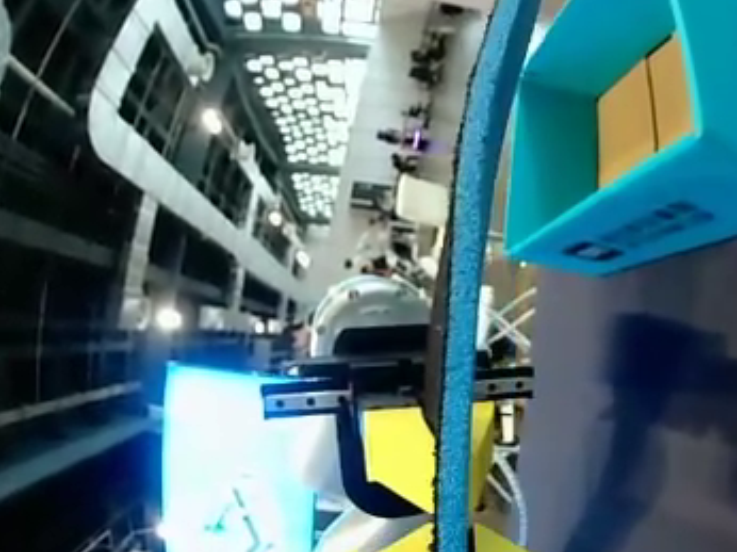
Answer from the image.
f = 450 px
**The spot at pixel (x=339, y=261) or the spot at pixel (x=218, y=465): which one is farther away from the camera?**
the spot at pixel (x=339, y=261)

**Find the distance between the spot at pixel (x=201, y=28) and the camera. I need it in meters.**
about 6.37 m

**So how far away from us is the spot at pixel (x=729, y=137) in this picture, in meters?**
about 0.20 m

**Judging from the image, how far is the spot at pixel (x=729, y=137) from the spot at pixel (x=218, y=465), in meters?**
about 1.75 m

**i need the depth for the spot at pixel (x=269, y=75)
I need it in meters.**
about 7.40 m

